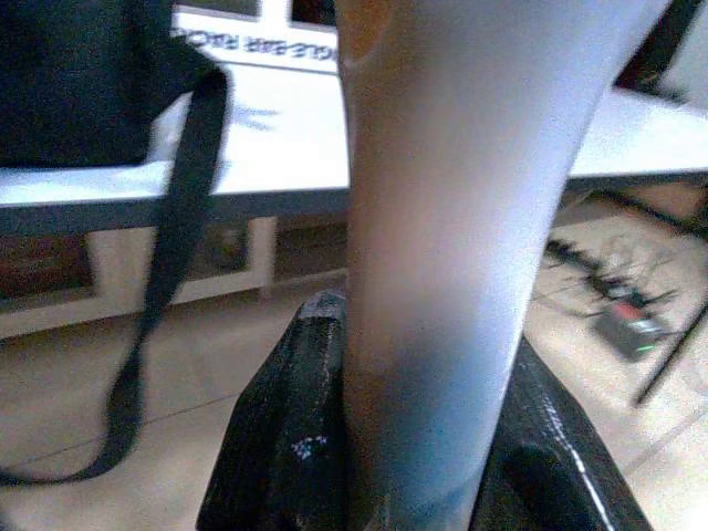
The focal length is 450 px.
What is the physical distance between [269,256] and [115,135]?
2.897 feet

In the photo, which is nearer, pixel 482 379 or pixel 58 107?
pixel 482 379

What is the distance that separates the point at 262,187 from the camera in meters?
0.26

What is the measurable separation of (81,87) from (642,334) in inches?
52.10

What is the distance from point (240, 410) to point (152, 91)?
215 millimetres

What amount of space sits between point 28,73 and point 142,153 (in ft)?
0.20

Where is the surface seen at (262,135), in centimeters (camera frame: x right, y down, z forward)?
(-7.2, -9.6, 34.3)

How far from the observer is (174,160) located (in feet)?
0.73

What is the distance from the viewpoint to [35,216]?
0.665 ft

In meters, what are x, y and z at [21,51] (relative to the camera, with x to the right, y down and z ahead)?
(-0.138, -0.087, 0.186)

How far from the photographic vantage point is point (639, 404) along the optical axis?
42.28 inches

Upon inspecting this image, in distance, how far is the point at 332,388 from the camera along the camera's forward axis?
0.205 ft

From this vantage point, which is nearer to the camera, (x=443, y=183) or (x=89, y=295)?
(x=443, y=183)

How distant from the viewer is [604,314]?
123.6 cm

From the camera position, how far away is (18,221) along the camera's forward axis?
20.1cm

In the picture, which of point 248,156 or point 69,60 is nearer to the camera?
point 69,60

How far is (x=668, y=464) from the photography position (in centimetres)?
94.3
